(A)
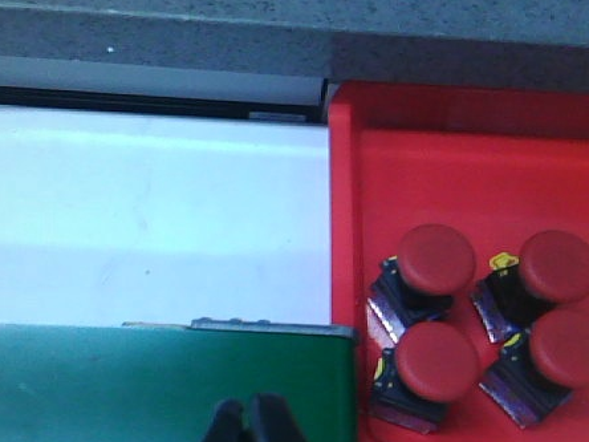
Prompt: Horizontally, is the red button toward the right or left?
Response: Right

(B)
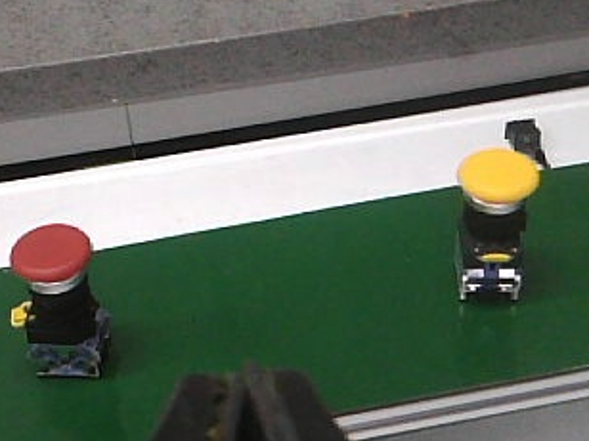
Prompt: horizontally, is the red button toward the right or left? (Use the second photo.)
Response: Left

